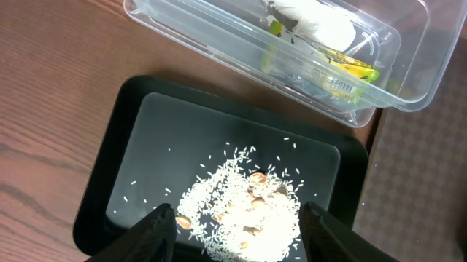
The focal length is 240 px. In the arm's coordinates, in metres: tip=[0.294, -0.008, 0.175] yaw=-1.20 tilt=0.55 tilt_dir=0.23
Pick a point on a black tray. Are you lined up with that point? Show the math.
Black tray: at (169, 116)
Where the gripper would land: (219, 174)
Gap right in the image ≈ -0.060 m
Gap up in the image ≈ 0.066 m
Image right, in the arm's axes = (cos(yaw), sin(yaw)) = (cos(-1.20), sin(-1.20)) = (0.362, -0.932)
Image up, in the arm's axes = (-sin(yaw), cos(yaw)) = (0.932, 0.362)
Move = gap right × image right + gap up × image up = -0.060 × (0.362, -0.932) + 0.066 × (0.932, 0.362) = (0.040, 0.080) m
New position = tip + move = (0.294, -0.008) + (0.040, 0.080) = (0.334, 0.072) m
Length of the move = √(0.040² + 0.080²) = 0.089 m
Lined up (within 0.02 m)? 0.089 ≥ 0.02, so no
